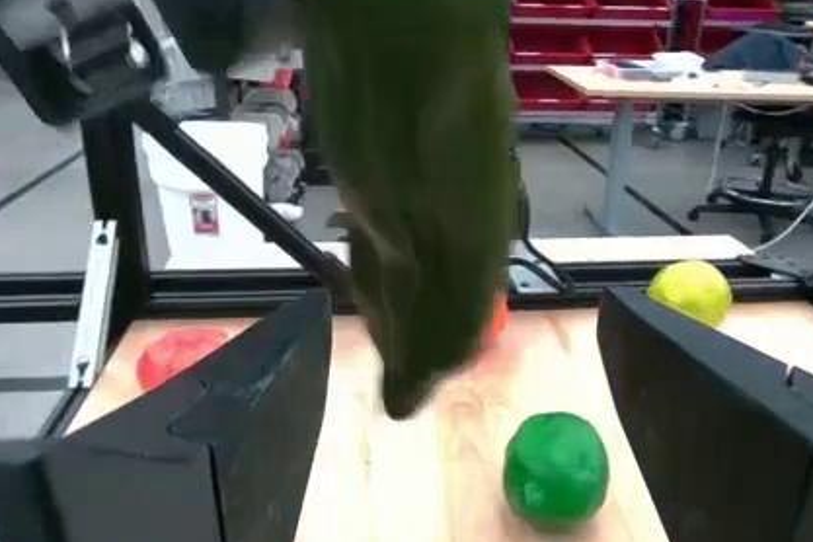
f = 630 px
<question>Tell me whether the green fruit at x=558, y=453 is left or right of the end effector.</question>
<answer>Right, that's it.</answer>
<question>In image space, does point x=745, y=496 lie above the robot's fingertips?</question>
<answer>No.</answer>
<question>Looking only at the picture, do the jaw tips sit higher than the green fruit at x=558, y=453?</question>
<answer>Yes.</answer>
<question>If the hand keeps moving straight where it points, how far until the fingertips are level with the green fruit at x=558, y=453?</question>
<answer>It's 8.1 inches.</answer>
